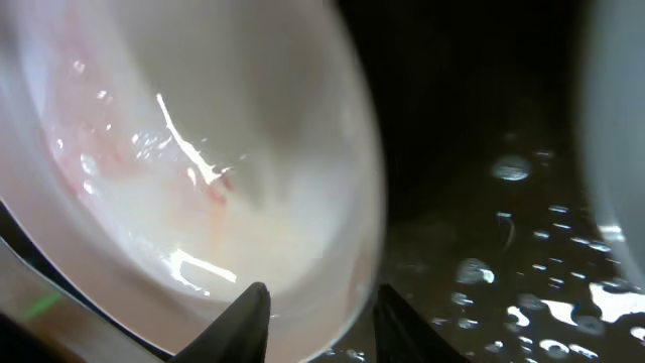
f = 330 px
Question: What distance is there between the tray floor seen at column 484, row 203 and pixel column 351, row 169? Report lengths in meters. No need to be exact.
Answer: Approximately 0.04 m.

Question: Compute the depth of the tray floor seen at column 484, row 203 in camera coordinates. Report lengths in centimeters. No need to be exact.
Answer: Its depth is about 9 cm.

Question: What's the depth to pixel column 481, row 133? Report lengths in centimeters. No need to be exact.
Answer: Somewhere near 8 cm.

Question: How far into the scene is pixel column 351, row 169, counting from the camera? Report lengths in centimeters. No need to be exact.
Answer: I'd estimate 10 cm.

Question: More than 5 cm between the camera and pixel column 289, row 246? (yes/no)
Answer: Yes.

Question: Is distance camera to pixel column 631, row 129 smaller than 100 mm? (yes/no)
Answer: Yes.

